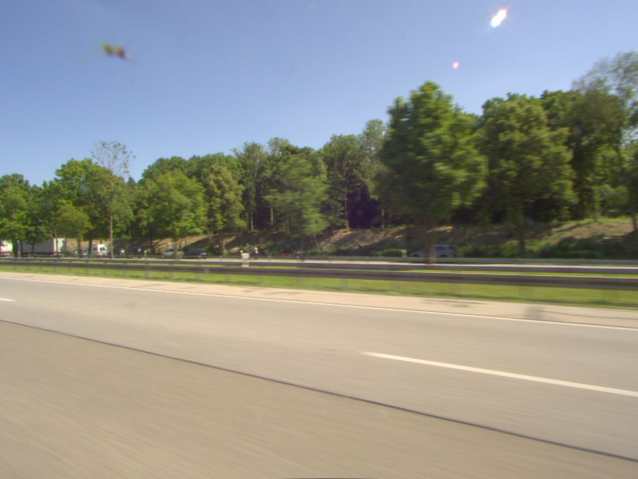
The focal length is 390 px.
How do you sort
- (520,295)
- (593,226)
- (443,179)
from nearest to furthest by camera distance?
(520,295) < (443,179) < (593,226)

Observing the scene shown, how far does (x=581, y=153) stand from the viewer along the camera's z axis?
52.6m

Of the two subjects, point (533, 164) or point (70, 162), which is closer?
point (533, 164)

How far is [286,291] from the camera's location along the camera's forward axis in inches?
539

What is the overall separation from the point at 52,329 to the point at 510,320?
901cm

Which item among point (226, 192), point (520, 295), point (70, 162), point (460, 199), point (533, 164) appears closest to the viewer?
point (520, 295)

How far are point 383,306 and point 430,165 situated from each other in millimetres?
14053

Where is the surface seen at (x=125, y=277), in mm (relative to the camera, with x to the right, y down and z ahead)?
(-9978, 1896, 20359)

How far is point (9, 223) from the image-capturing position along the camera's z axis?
181ft

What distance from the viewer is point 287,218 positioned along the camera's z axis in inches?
1186

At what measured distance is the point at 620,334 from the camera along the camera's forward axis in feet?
21.9

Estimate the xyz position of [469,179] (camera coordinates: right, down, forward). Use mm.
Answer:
(8532, -3286, 22087)

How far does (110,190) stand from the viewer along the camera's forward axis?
48.0m

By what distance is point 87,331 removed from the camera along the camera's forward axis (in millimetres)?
7127

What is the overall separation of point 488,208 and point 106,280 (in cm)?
3399

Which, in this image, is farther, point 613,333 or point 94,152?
point 94,152

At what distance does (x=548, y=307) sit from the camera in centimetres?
973

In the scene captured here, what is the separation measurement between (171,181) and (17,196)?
1360 inches

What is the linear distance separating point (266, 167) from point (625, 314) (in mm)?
69222

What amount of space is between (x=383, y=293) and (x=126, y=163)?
140ft

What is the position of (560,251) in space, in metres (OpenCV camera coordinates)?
(23.31, 1.12, 37.25)

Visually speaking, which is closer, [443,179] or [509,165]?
[443,179]

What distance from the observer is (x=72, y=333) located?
7066 millimetres
